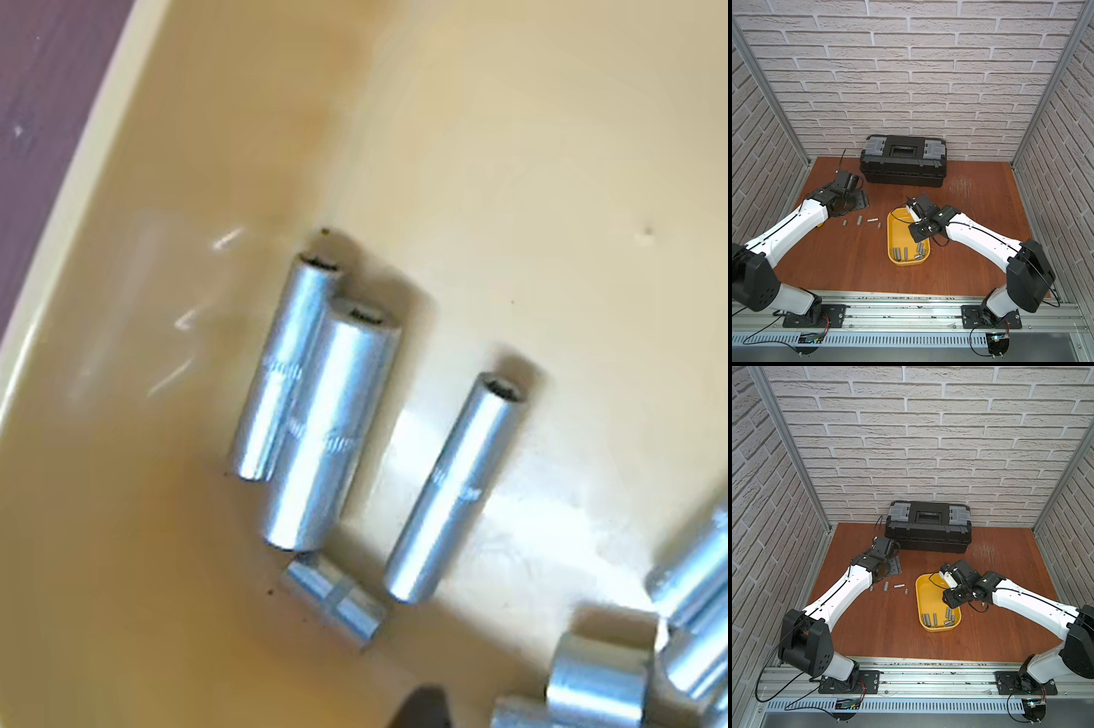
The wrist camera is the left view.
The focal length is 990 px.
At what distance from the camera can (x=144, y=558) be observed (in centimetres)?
22.8

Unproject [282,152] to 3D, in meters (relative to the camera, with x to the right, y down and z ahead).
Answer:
(-0.015, -0.042, 0.215)

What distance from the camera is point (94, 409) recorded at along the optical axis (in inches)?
8.09

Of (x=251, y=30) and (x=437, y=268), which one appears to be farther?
(x=437, y=268)

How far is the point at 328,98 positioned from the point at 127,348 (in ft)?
0.195

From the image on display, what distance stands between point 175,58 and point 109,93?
1.2cm

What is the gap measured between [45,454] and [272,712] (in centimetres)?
6.6

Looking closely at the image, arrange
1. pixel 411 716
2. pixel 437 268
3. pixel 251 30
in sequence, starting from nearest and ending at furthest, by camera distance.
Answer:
pixel 411 716, pixel 251 30, pixel 437 268

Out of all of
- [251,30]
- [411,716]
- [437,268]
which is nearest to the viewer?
[411,716]

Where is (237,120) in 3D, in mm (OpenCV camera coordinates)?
(-22, -43, 197)

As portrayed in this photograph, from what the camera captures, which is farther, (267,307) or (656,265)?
(267,307)

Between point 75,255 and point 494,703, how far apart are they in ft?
0.392

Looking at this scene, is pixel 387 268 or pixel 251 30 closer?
pixel 251 30

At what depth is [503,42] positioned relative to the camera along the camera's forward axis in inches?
7.97

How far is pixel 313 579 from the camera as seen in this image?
0.766ft

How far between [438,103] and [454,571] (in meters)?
0.093

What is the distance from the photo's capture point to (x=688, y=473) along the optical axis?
0.200 metres

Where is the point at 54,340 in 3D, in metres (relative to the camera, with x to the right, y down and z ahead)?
(-0.048, -0.006, 0.188)

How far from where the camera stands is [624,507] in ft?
0.680

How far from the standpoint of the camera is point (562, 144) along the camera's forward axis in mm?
201

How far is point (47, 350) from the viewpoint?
0.188 m

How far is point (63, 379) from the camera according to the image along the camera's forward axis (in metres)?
0.195
